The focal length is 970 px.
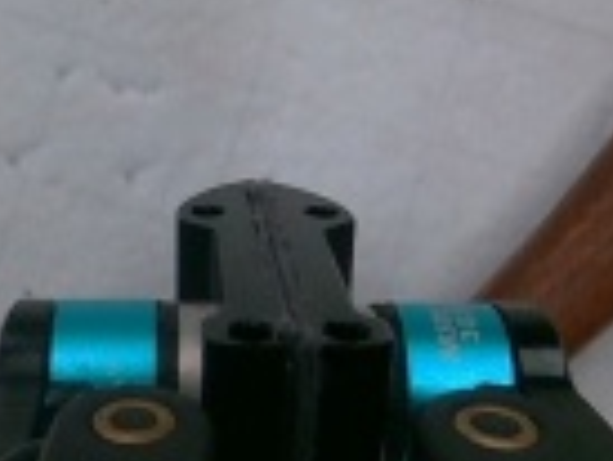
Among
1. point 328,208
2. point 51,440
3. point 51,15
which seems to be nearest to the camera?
point 51,440

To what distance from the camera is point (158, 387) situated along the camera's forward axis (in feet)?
0.242

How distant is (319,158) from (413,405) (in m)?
0.052

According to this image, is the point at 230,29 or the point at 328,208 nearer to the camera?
the point at 328,208

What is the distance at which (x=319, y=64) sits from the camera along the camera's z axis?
125 mm

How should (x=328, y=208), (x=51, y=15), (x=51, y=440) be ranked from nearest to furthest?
(x=51, y=440) < (x=328, y=208) < (x=51, y=15)

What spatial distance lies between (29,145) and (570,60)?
0.069 m

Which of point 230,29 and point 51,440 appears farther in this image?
point 230,29

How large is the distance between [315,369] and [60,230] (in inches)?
2.20

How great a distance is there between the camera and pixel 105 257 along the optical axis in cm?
11.9

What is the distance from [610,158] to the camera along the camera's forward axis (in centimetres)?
12.3

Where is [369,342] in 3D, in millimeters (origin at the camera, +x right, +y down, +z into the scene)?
(4, 8, 74)

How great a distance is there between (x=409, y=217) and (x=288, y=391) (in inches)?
2.10

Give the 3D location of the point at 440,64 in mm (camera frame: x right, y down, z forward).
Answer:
(16, -21, 126)

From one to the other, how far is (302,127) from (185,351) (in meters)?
0.054

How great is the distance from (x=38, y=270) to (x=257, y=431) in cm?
5.4

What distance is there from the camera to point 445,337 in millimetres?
80

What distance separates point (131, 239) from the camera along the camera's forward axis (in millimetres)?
120

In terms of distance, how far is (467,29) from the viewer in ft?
0.418

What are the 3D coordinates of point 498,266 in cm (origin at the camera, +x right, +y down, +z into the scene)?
(2.3, 0.4, 12.4)

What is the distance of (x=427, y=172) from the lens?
4.90 inches

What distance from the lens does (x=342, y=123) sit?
0.407 feet
